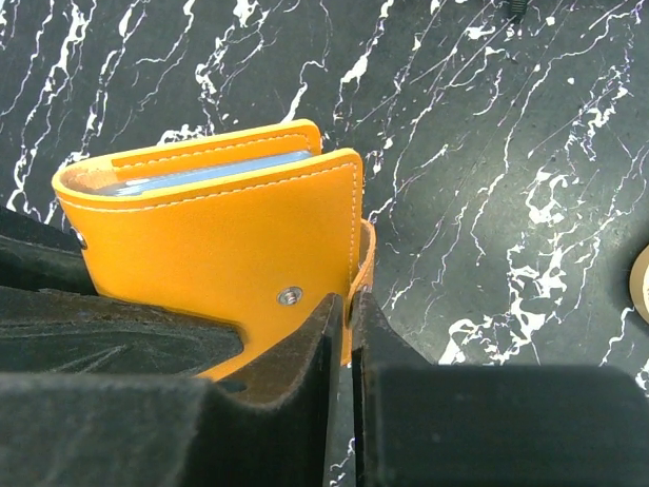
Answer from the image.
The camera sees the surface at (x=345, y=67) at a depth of 0.39 m.
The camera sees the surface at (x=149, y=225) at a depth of 0.12 m.
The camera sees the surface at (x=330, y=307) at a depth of 0.13 m.
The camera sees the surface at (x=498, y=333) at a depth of 0.35 m.
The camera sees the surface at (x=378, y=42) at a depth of 0.38 m.
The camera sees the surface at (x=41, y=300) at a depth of 0.12 m.
